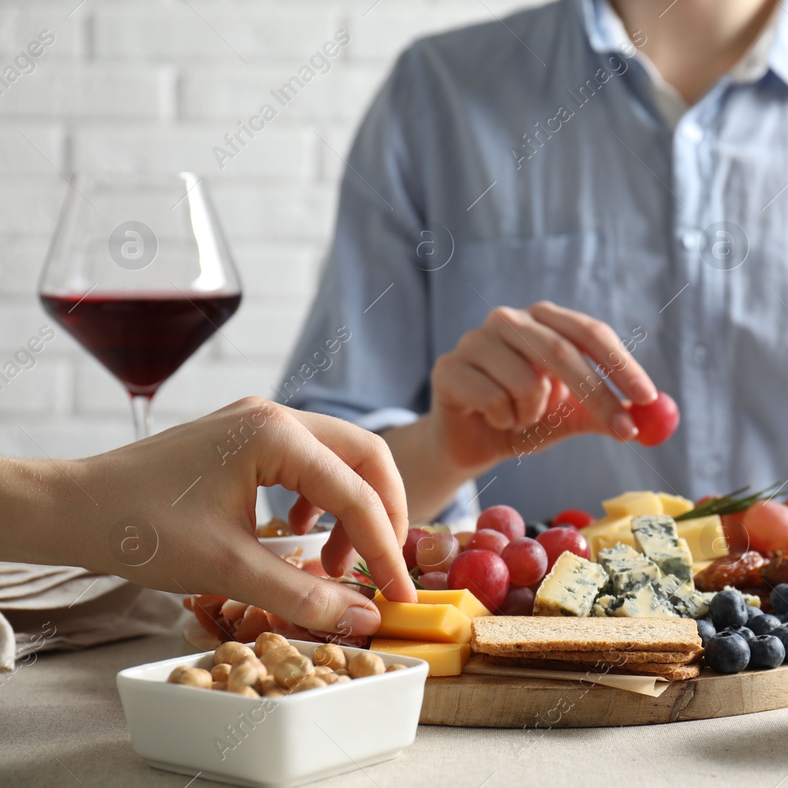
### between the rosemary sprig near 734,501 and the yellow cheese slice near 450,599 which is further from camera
The rosemary sprig.

